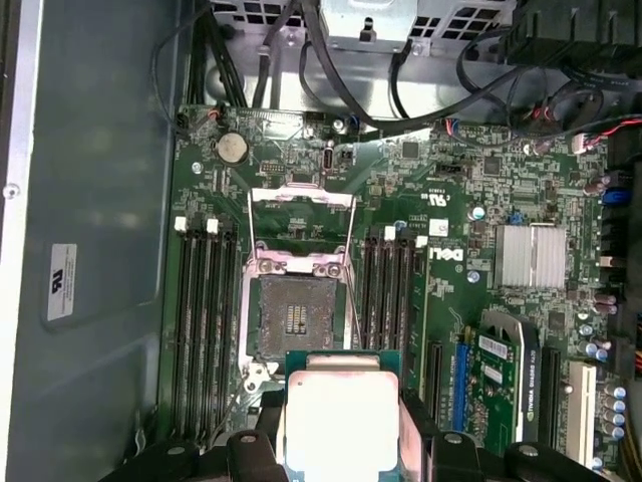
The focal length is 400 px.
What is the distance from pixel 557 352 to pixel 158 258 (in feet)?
0.900

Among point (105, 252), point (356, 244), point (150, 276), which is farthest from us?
point (356, 244)

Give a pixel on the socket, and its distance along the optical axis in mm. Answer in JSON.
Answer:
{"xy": [291, 315], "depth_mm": 269}

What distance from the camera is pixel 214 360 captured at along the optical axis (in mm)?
269

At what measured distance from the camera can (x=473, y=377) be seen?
250 mm

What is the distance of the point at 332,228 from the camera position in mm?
274

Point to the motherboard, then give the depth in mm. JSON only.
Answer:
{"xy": [441, 200], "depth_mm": 277}

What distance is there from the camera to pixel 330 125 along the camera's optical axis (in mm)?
276

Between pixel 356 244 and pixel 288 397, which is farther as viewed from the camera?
pixel 356 244

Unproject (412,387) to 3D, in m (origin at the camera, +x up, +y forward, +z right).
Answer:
(-0.097, 0.273, 0.064)

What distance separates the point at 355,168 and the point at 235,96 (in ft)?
0.332

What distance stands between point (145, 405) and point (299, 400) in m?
0.163

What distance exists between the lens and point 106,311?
0.198m

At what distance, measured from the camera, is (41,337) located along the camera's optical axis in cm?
14.9

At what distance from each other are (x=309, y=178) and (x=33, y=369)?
187mm

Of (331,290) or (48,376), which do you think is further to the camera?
(331,290)

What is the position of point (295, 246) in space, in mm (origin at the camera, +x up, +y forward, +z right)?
(-1, 272, -16)

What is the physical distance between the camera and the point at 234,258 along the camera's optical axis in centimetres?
26.9

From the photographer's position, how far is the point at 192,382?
26.7 centimetres
